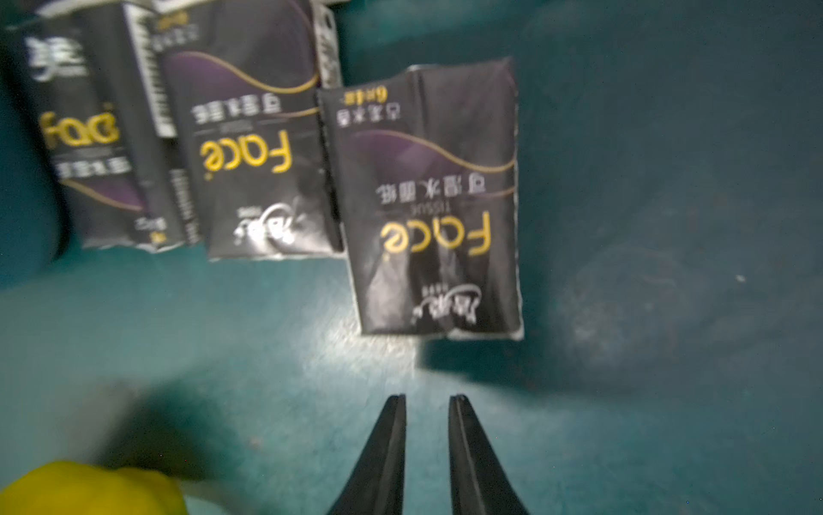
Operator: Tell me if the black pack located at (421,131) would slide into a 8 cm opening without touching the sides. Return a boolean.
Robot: true
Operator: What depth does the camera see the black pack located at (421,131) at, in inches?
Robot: 2.7
